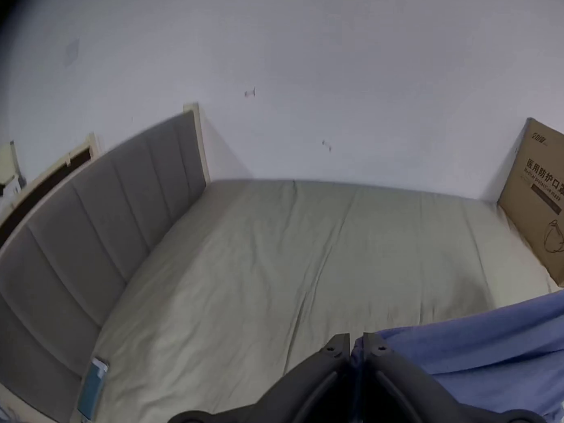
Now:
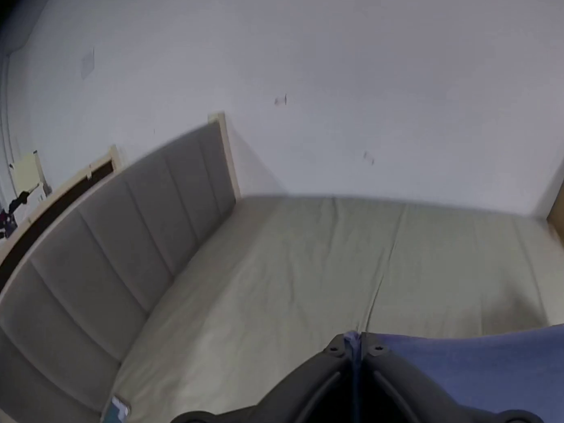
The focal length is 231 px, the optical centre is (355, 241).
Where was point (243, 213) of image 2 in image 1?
[212, 195]
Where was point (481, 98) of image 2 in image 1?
[430, 93]
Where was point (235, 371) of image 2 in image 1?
[203, 323]
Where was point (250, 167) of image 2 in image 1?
[219, 154]
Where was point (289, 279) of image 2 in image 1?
[252, 248]
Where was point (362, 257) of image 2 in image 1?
[316, 230]
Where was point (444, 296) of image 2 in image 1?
[387, 261]
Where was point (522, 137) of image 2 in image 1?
[469, 127]
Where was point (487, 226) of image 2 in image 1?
[434, 207]
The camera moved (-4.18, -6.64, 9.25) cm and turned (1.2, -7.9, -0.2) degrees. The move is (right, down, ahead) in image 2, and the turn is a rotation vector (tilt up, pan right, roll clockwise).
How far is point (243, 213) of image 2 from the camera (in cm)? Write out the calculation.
In image 1: (212, 195)
Lens distortion: too large to triangulate
Depth: about 83.5 cm
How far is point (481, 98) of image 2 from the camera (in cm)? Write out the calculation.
In image 1: (430, 93)
Lens distortion: too large to triangulate
Depth: about 64.2 cm
